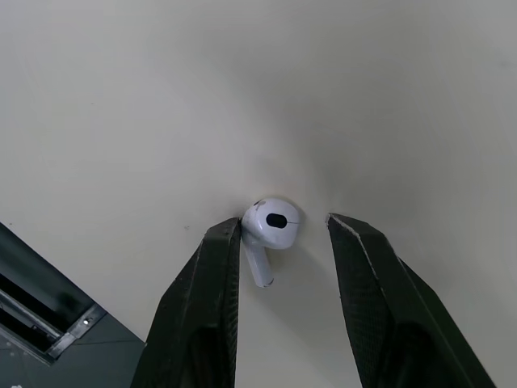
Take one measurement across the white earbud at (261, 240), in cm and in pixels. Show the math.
Actual size ≈ 2.5 cm
Edge pixels: (249, 263), (284, 200)
Size in the image = sqrt((284 - 249)^2 + (263 - 200)^2) = 72 px
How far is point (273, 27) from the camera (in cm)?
9.4
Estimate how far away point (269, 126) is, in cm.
10.2
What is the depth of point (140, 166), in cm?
10.6
